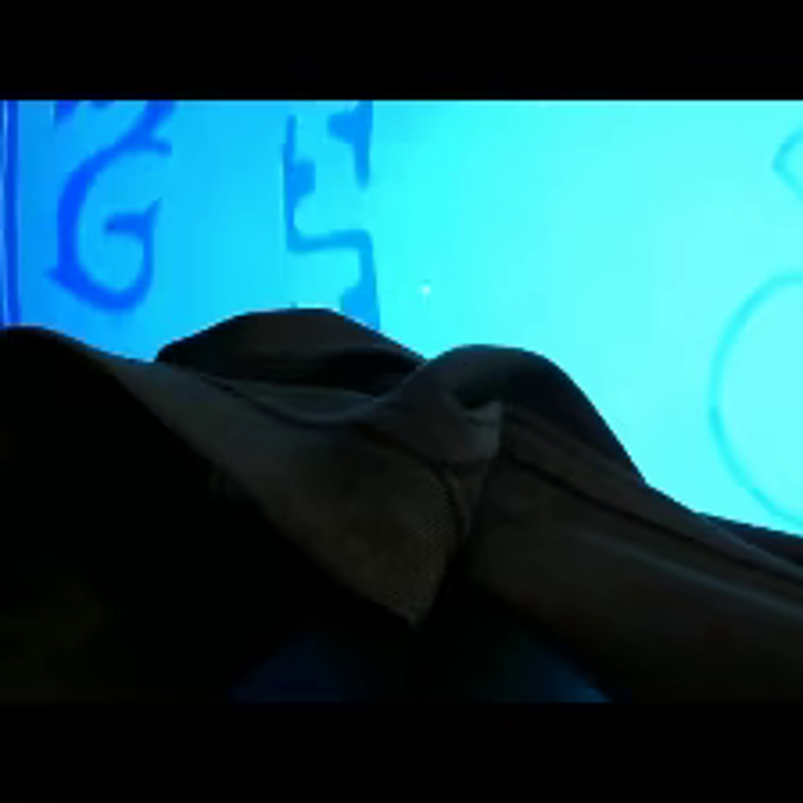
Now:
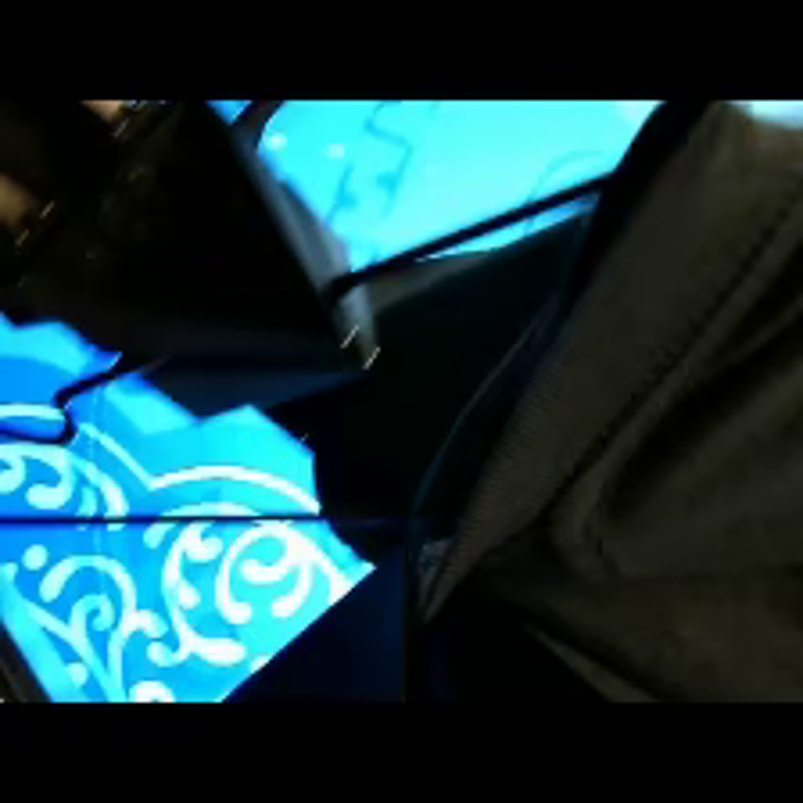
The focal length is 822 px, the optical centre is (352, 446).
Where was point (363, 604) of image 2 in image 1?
on the gripper
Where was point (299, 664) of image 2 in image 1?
on the gripper
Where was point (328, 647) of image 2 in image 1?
on the gripper
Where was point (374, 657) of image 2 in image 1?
on the gripper
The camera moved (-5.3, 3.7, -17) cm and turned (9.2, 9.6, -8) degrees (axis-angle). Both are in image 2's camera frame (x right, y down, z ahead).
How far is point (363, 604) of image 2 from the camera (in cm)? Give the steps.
In image 1: it moves with the camera, so can't triangulate
Depth ≈ 13.4 cm
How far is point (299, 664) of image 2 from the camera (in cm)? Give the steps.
In image 1: it moves with the camera, so can't triangulate
Depth ≈ 11.3 cm
